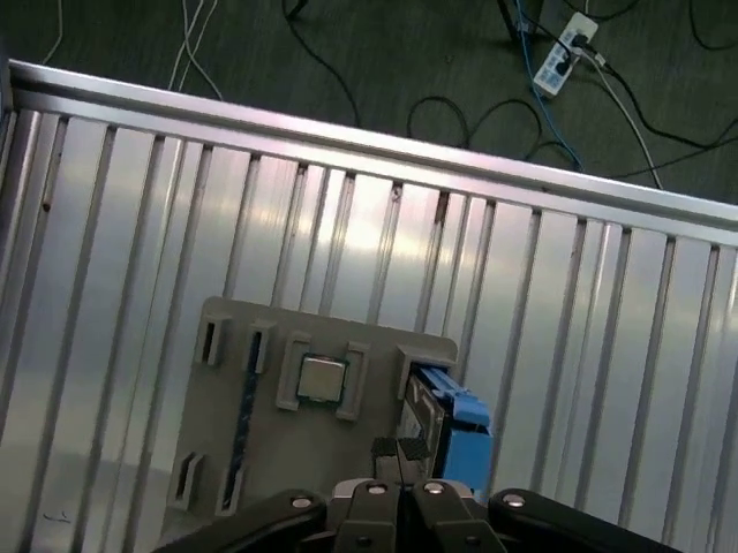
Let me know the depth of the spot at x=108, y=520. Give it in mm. 365 millimeters.
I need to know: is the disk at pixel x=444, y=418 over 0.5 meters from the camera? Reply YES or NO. NO.
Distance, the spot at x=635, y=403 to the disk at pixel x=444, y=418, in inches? 9.9 inches.
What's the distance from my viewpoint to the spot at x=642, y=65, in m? 1.254 meters.
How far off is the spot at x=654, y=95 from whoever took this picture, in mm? 1258 millimeters.
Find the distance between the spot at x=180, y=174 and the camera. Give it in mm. 375 millimeters.
